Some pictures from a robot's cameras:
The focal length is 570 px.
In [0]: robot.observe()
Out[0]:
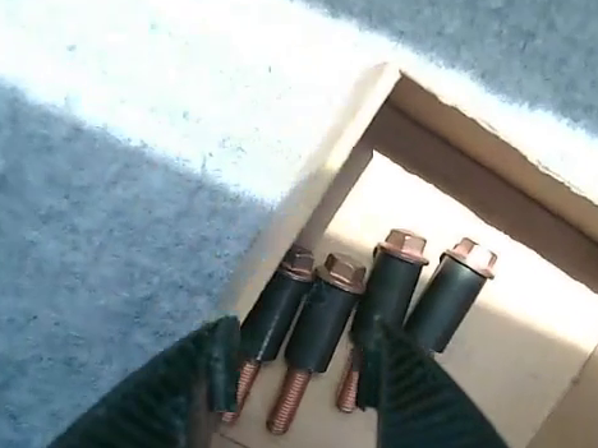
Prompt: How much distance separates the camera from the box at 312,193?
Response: Depth: 17.3 centimeters.

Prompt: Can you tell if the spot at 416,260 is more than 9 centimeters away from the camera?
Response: Yes.

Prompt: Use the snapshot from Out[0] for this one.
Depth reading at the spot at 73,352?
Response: 22.4 centimeters, roughly.

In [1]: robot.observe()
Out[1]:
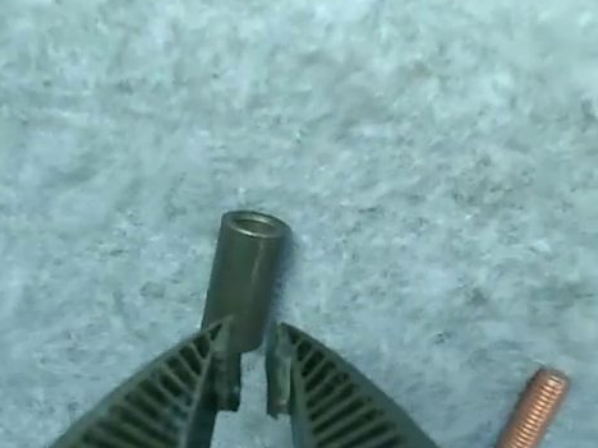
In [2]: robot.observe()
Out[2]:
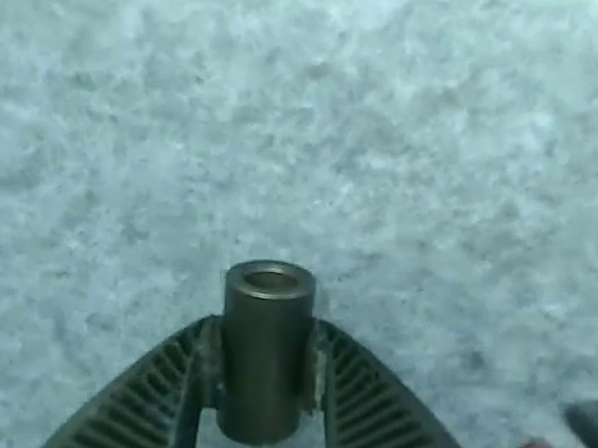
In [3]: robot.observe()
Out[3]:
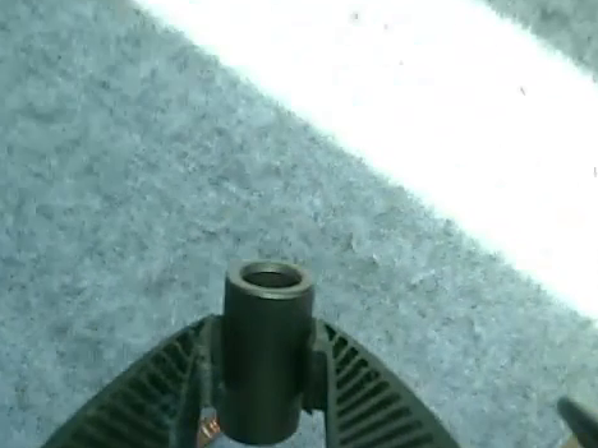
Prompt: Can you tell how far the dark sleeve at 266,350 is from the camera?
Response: Depth: 11.7 centimeters.

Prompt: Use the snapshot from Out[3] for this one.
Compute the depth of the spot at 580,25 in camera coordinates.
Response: I'd say 22.2 centimeters.

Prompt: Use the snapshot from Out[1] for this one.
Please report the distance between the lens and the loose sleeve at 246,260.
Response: About 14.3 centimeters from the camera.

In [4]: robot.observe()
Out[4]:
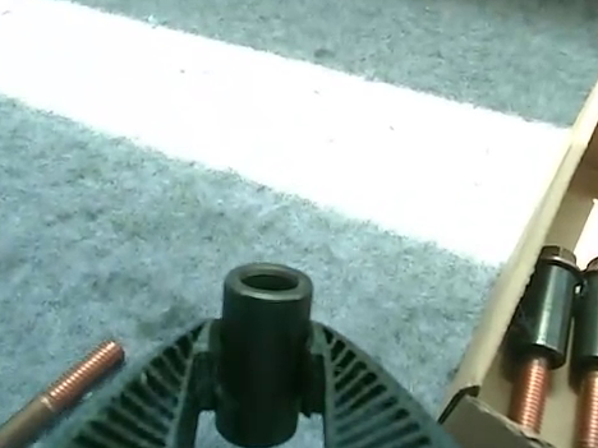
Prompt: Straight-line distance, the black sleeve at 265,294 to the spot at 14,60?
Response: Just about 25.2 centimeters.

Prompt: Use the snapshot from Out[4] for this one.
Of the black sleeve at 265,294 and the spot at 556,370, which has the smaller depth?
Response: Pretty sure it's the black sleeve at 265,294.

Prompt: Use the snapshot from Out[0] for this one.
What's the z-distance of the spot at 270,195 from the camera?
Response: Its depth is about 22.3 centimeters.

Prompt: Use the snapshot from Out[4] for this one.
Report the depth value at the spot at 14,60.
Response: 30.2 centimeters.

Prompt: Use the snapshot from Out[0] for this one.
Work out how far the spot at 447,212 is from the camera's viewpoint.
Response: Estimated at 23.1 centimeters.

